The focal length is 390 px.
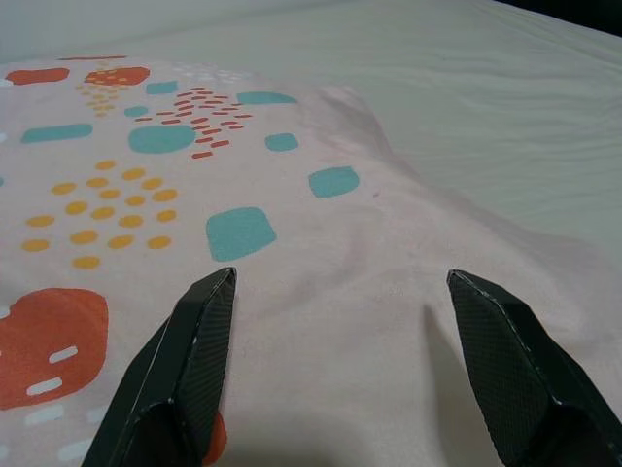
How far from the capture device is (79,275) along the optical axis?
128 millimetres

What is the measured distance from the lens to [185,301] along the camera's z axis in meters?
0.087

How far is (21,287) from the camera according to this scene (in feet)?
0.396

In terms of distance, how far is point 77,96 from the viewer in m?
0.210

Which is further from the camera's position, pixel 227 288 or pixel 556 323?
pixel 556 323

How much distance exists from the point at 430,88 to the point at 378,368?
53.6 cm

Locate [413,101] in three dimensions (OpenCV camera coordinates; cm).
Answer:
(14.1, -17.1, 53.5)

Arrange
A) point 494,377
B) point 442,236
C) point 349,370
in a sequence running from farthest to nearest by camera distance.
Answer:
point 442,236, point 349,370, point 494,377

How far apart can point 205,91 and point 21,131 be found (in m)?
0.092

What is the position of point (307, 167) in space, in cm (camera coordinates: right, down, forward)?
(-0.1, -2.8, 18.0)

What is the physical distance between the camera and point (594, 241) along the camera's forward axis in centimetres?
33.5

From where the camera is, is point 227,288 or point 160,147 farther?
point 160,147

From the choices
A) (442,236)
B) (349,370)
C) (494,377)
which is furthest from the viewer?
(442,236)

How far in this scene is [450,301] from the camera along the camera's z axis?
131 millimetres

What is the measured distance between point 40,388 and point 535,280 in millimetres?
156

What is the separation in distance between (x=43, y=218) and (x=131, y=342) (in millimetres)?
68

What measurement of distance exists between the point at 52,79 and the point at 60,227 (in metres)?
0.125

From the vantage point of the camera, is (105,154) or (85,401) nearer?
(85,401)

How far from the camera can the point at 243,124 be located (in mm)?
205

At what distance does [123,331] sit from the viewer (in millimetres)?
114

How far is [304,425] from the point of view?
10.5 cm

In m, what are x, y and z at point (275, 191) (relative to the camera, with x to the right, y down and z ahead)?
(-0.014, -0.016, 0.167)

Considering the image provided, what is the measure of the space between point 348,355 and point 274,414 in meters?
0.027
